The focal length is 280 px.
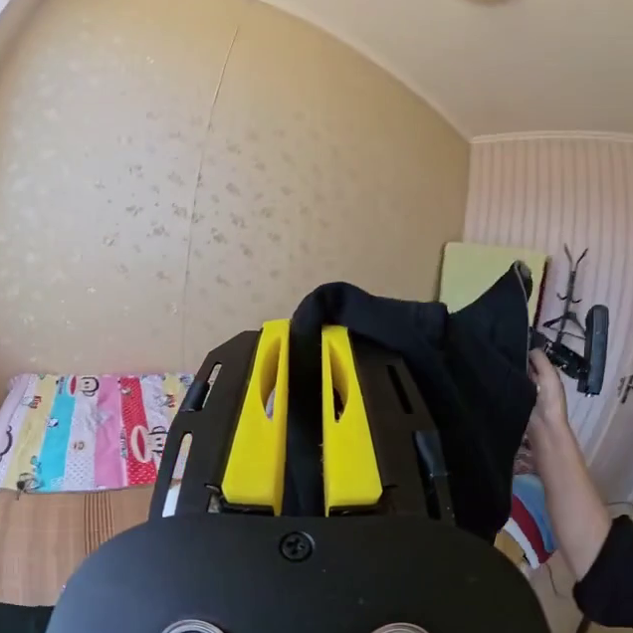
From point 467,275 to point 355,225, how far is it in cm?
128.6

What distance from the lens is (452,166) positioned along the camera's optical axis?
251.0 centimetres

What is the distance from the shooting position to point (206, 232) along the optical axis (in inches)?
60.44

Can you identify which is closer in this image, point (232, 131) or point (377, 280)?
point (232, 131)

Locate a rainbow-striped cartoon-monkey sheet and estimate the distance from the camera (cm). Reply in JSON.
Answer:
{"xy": [92, 427], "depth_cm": 92.4}

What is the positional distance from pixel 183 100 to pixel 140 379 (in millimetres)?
1633

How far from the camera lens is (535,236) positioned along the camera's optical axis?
2.186 metres

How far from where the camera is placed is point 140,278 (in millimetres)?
1388

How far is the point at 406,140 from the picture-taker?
212.6cm

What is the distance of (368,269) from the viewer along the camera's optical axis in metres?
2.248

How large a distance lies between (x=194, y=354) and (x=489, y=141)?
139.68 inches

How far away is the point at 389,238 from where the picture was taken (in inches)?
90.03

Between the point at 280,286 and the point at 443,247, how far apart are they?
1834mm

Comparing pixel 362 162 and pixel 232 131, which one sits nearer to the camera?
pixel 232 131

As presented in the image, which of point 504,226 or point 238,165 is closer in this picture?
point 238,165

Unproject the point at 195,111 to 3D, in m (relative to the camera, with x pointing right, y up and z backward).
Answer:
(-0.685, 1.188, -1.293)

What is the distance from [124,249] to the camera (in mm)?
1302

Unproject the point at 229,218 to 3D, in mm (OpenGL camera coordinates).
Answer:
(-518, 591, -1586)
